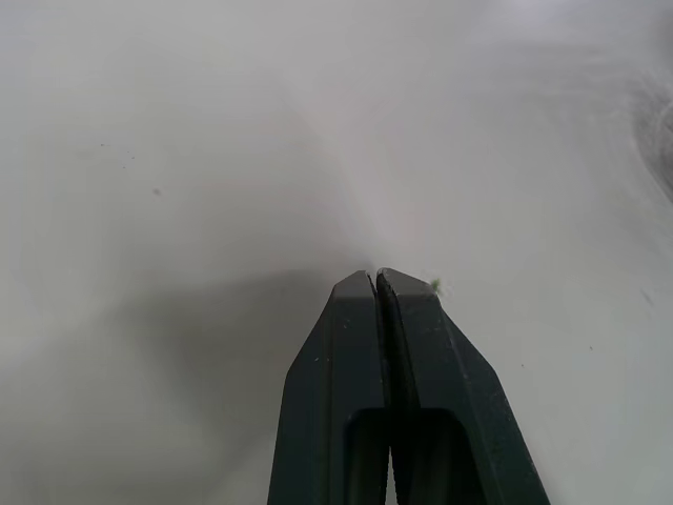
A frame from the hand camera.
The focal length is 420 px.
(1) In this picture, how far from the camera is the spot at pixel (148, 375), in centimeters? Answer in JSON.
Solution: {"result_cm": 8.6}
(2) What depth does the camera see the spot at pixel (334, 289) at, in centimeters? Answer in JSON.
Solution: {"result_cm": 8.6}
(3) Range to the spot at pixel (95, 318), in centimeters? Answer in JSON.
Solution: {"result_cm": 8.7}
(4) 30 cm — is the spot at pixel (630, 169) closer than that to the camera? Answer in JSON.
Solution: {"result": true}
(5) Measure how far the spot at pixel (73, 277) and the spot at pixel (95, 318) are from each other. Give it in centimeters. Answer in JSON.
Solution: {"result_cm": 1.0}
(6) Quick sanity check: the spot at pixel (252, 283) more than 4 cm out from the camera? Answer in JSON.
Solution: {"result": true}
